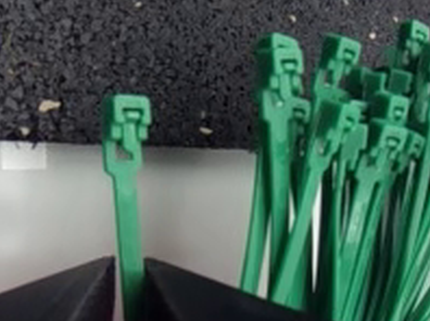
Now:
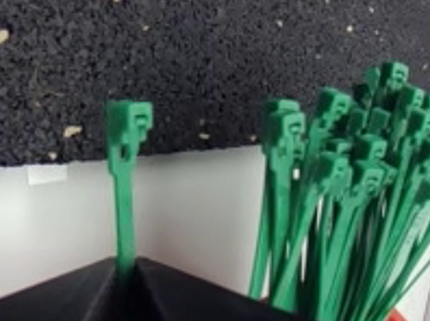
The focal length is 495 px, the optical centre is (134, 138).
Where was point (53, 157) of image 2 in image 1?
[25, 132]
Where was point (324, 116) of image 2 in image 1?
[330, 64]
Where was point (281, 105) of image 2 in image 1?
[274, 40]
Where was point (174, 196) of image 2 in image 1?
[172, 198]
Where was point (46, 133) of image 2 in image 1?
[18, 104]
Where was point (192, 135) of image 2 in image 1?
[190, 128]
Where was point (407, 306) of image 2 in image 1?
out of view
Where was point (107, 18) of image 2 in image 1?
out of view
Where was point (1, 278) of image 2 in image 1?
out of view
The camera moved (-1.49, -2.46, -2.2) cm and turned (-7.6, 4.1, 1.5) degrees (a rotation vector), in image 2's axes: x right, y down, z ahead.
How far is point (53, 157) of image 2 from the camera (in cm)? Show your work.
Same point in image 1: (25, 132)
Lens distortion: small
Without the rotation = (25, 132) rotated by (7.6, -4.1, -1.5) degrees = (-15, 69)
Disparity in y = 69 - 157 = -88 px
Pixels from centre = 69 - 138 = -69 px
Depth = (focal length * move down - pixels from centre * move ahead) / disparity = (495 * (-2.46) - (-69) * (-2.2)) / (-88) = (-1217.7 - 151.8) / (-88) = -1369.5 / (-88) = 15.6 cm
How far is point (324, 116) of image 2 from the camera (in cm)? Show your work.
Same point in image 1: (330, 64)
Lens distortion: too large to triangulate
Depth by eye ≈ 12.3 cm
